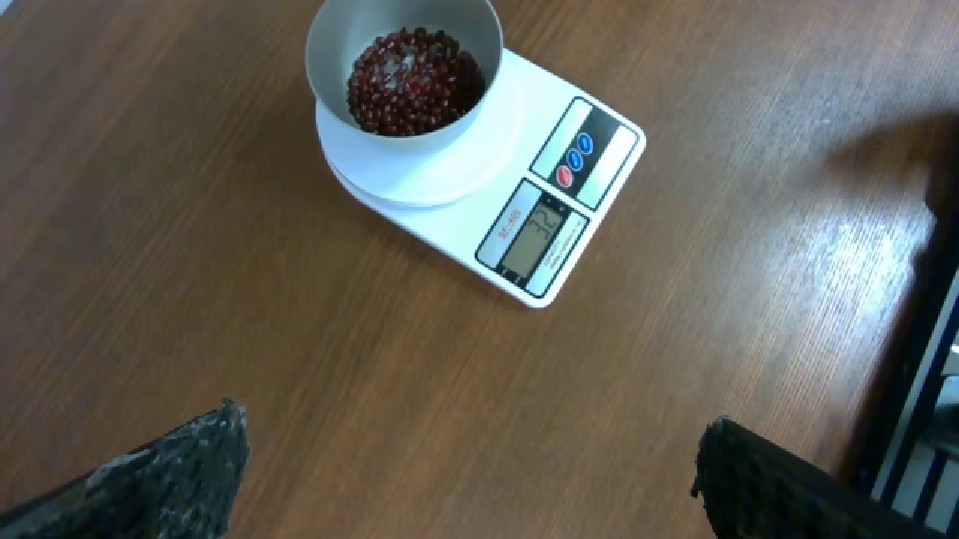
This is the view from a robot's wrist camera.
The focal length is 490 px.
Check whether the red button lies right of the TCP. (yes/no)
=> Yes.
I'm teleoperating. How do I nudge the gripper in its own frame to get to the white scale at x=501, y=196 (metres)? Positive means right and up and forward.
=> (0.015, -0.031, 0.255)
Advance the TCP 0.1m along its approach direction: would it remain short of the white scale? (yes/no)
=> Yes.
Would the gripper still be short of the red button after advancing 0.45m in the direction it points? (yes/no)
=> No.
